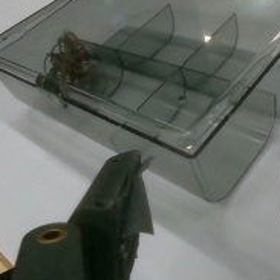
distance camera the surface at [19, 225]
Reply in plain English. Looking through the camera, the surface at [19, 225] is about 19.8 cm away.
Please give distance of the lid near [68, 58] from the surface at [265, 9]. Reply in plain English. The straight-line distance between the lid near [68, 58] and the surface at [265, 9] is 14.3 cm.
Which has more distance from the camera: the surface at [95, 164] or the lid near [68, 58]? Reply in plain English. Between the lid near [68, 58] and the surface at [95, 164], the more distant from the lens is the lid near [68, 58].
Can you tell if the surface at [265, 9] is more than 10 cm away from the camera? yes
